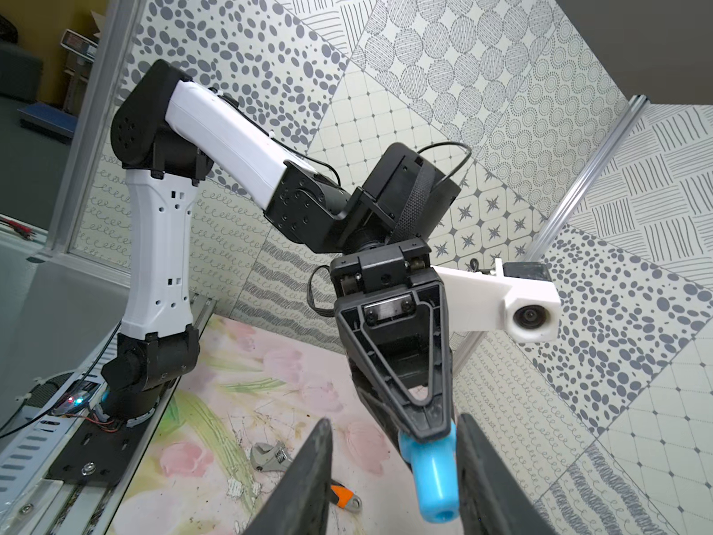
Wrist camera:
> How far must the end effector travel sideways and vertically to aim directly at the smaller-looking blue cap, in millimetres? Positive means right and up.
[15, -31]
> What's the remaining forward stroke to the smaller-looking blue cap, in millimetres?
12
